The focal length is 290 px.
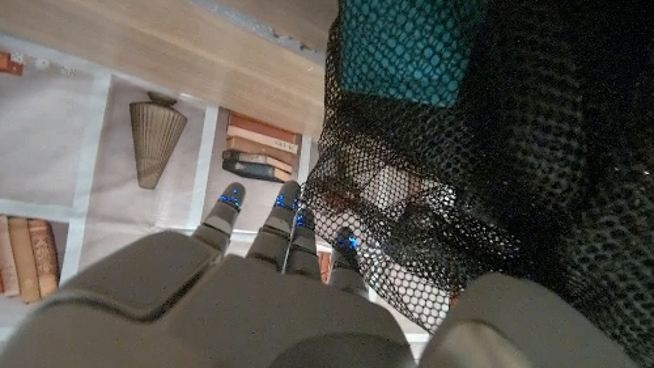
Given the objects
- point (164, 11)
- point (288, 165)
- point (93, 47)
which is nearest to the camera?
point (164, 11)

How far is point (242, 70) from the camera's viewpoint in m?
0.339

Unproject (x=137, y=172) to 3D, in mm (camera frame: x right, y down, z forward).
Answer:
(-281, -15, 431)

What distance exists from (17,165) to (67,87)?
115 millimetres

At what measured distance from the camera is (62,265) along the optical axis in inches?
15.44

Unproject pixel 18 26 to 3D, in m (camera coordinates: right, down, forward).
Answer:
(-0.360, -0.168, 0.349)

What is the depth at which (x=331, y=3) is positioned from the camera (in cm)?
21.0

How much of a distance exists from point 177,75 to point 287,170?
213 millimetres

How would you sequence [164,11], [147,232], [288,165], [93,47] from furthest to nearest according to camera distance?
[288,165]
[147,232]
[93,47]
[164,11]

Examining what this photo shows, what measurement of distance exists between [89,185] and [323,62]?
370 millimetres

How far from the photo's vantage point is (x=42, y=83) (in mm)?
392

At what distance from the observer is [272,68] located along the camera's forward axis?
321 mm

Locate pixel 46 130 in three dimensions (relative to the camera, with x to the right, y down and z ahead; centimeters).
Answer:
(-37.7, -6.5, 39.2)

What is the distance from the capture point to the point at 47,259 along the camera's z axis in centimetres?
38.6

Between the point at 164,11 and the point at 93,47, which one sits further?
the point at 93,47

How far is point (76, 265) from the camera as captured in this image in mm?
398

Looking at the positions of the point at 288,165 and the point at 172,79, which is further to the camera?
the point at 288,165

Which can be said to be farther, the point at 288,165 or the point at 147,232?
the point at 288,165

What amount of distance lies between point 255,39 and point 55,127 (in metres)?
0.331

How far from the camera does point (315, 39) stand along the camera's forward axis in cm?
25.4

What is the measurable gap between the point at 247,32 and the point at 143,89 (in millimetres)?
270

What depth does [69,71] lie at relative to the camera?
40.5cm

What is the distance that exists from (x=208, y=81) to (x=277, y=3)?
20.8 centimetres
